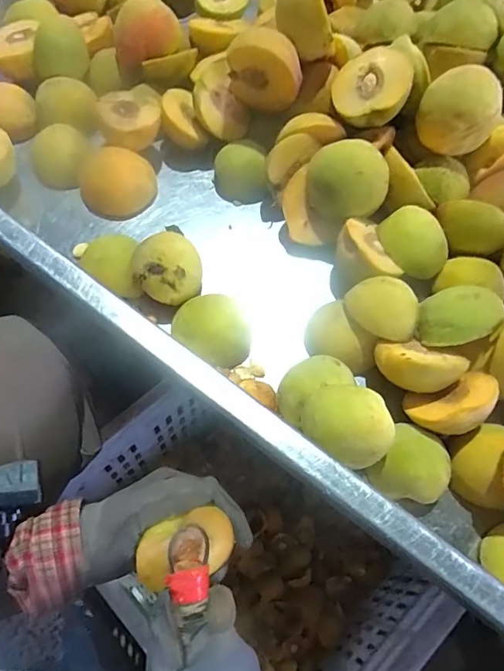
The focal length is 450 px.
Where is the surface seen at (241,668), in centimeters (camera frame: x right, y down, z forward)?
(-0.6, 19.3, 23.6)

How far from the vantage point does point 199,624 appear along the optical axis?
0.822 ft

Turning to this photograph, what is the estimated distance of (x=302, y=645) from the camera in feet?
1.58

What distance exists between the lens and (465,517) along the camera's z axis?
12.04 inches

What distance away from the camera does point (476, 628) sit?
65.1 cm

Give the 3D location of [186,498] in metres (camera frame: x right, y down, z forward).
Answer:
(-0.042, 0.105, 0.272)

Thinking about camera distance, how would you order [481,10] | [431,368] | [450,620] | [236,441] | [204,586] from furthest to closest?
[236,441]
[481,10]
[450,620]
[431,368]
[204,586]

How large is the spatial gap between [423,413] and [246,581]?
346mm

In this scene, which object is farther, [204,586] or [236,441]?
[236,441]

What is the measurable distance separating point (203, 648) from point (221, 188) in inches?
14.51

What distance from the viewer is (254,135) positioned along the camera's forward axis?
1.471ft

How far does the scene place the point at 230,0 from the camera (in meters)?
0.53

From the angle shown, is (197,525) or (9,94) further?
(9,94)

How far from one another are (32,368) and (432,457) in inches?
11.62

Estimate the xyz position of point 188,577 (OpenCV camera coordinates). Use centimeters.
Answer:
(-4.0, 15.2, 26.1)

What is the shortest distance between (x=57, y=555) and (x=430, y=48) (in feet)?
1.69

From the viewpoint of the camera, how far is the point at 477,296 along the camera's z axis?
1.074ft

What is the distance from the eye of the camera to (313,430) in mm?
276

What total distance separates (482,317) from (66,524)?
315 mm

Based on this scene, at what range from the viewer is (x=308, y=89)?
413mm

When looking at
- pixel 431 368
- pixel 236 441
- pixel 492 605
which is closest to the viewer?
pixel 492 605

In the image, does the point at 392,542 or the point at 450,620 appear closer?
the point at 392,542

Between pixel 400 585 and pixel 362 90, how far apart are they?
49.4cm
